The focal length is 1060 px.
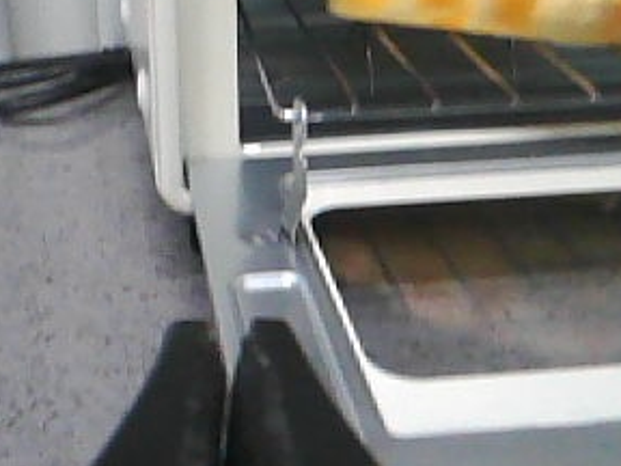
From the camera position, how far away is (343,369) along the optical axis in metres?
0.242

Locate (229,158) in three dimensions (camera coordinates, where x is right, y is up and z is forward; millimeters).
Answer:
(-25, 23, 331)

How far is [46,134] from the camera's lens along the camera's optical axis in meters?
0.485

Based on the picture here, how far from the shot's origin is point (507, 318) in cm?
33.2

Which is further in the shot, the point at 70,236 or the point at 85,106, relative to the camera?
the point at 85,106

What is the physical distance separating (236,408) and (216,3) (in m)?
0.219

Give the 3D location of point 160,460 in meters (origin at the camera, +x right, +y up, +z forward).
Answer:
(-0.012, -0.017, 0.084)

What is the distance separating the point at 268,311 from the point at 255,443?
17.4 centimetres

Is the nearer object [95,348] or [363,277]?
[95,348]

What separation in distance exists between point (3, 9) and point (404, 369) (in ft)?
1.227

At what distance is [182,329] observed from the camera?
11.0 centimetres

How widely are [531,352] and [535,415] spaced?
8.8 cm

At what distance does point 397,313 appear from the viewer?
1.097 ft

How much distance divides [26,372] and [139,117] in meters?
0.214

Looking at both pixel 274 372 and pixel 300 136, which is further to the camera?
pixel 300 136

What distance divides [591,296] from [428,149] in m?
0.067

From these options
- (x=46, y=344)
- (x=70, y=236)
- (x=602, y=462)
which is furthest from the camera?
(x=70, y=236)

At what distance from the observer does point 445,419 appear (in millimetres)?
228

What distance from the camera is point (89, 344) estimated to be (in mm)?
324

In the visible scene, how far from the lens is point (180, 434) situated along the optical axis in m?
0.088

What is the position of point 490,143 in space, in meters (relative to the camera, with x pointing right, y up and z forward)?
(0.057, 0.029, 0.342)

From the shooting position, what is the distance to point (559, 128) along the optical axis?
0.350 metres

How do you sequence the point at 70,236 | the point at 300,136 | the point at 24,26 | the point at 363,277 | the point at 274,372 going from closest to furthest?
1. the point at 274,372
2. the point at 300,136
3. the point at 363,277
4. the point at 70,236
5. the point at 24,26
